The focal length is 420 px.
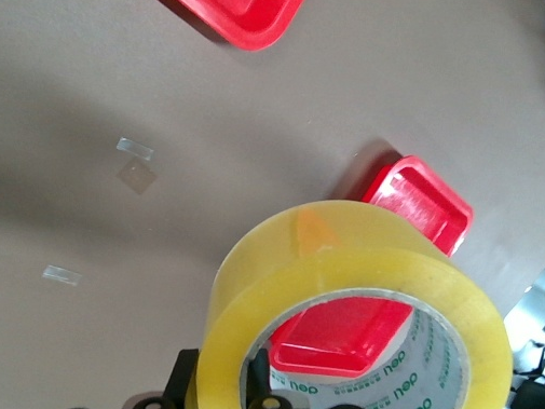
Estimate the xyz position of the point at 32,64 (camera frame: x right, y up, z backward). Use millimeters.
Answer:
(-167, 98, -283)

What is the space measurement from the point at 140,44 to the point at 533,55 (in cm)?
57.0

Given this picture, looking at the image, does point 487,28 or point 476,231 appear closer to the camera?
point 487,28

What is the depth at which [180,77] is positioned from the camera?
13.64 inches

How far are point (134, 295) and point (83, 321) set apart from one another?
0.053m

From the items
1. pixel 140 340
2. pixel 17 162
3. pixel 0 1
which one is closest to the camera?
pixel 0 1

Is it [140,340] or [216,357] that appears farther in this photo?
[140,340]

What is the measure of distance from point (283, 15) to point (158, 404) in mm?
316

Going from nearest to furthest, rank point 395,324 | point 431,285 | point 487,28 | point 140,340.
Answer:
point 431,285, point 140,340, point 487,28, point 395,324

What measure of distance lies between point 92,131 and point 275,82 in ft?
0.569

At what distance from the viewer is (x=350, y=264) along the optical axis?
12.7 centimetres

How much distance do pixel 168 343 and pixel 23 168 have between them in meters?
0.258

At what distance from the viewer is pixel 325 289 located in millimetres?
129

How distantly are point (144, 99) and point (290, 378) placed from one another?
0.804ft

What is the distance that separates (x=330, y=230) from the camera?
0.139 meters

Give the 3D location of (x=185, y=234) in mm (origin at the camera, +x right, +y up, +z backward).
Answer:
(-88, -31, -417)

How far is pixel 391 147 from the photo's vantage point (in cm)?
53.4

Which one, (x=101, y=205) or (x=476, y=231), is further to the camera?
(x=476, y=231)

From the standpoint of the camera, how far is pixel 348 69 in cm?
44.2

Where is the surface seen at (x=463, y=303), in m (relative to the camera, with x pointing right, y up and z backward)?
(0.059, -0.031, -0.132)

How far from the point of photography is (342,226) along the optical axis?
5.59 inches

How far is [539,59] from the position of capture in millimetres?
633

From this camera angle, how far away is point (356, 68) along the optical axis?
44.7 centimetres
